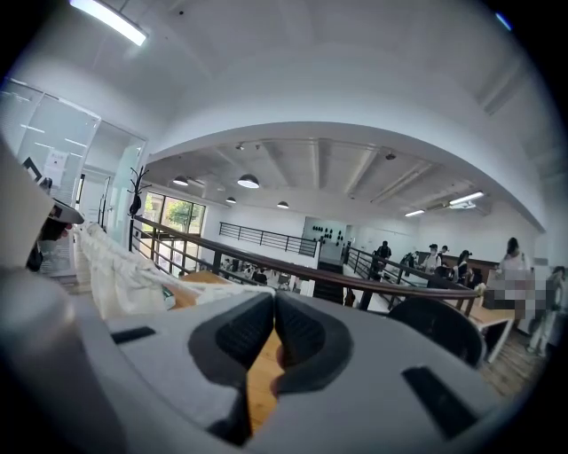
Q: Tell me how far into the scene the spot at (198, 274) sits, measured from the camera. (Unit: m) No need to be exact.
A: 0.9 meters
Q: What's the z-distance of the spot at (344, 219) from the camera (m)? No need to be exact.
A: 5.9 meters
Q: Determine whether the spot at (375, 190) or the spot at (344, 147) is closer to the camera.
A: the spot at (344, 147)
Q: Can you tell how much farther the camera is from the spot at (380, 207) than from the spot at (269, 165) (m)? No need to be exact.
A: 0.9 meters
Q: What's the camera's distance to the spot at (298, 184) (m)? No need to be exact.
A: 6.2 meters
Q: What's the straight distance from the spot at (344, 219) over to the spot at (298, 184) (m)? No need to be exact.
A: 2.8 meters
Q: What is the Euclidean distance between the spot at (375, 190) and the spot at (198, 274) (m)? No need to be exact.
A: 6.2 meters
